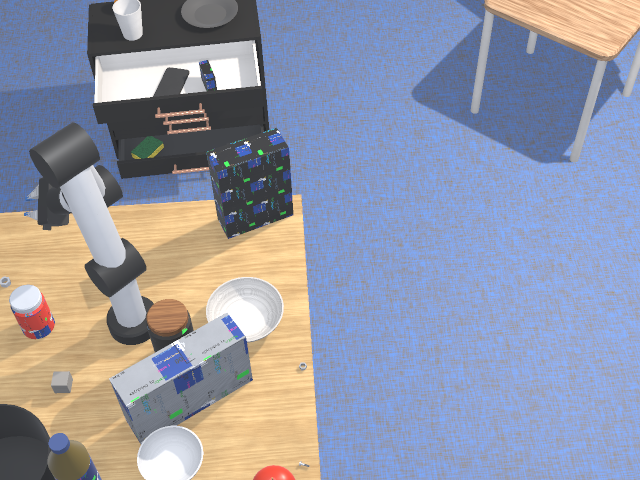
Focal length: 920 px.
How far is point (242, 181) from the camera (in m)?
1.81
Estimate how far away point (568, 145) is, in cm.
306.9
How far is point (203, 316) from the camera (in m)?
1.81
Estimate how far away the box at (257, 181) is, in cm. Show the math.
Actual size: about 15.9 cm
Endpoints: (214, 196), (290, 170)
Apparent size = sqrt((290 - 214)^2 + (196 - 170)^2) = 80 px
Depth = focal length * actual size / apparent size = 920 * 15.9 / 80 = 182.8 cm
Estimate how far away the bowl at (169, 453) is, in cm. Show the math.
Actual size: about 11.1 cm
Endpoints: (138, 453), (202, 453)
Apparent size = 202 - 138 = 64 px
Depth = focal length * actual size / apparent size = 920 * 11.1 / 64 = 159.6 cm
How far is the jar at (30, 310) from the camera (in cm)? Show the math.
Actual size: about 10.9 cm
Endpoints: (19, 287), (44, 336)
Apparent size = sqrt((44 - 19)^2 + (336 - 287)^2) = 55 px
Depth = focal length * actual size / apparent size = 920 * 10.9 / 55 = 182.3 cm
